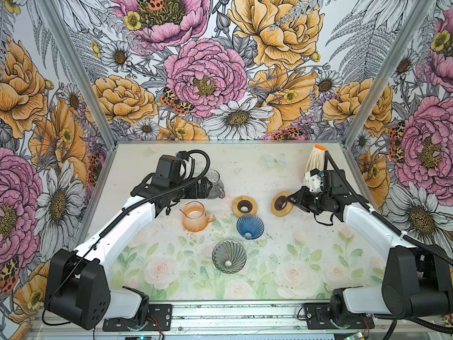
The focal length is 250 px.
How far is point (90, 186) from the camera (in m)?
1.080
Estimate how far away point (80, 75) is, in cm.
96.4
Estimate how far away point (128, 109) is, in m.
1.134
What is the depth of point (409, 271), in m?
0.433
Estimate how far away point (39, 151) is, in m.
0.779
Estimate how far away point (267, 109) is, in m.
1.128
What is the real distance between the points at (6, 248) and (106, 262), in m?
0.424
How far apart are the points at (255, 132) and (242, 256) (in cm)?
64.3
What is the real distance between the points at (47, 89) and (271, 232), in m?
0.918
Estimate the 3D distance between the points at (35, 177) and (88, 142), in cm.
34.1
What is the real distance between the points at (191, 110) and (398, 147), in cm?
84.8
